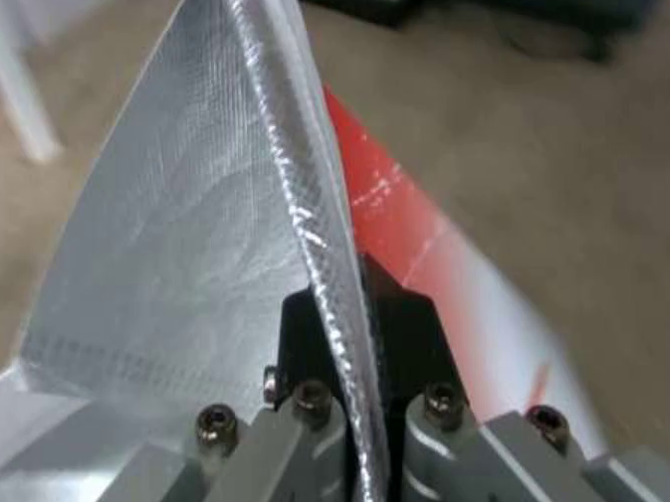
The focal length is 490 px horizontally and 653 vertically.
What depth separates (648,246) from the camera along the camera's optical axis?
62.2cm

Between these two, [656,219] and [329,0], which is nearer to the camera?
[656,219]

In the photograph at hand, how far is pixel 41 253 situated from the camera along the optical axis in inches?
30.83

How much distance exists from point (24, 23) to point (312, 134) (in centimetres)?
146.9

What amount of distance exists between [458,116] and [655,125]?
283 millimetres

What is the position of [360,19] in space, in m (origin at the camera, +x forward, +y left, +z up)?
(1.049, -0.054, 0.374)

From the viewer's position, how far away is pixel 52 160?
0.94m

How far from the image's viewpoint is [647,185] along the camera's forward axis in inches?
26.73

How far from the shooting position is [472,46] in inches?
36.57

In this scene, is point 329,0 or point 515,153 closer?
point 515,153

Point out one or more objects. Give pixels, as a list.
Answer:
- food delivery bag (228, 232)

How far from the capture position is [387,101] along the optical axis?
2.878 feet

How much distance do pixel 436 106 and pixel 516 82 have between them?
14.0 centimetres

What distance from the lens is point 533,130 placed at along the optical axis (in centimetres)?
77.7

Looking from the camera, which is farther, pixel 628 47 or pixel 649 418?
pixel 628 47

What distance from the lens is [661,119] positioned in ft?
2.45

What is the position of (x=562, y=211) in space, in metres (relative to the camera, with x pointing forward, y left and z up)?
(0.677, -0.311, 0.040)

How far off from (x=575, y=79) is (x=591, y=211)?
24.5 cm
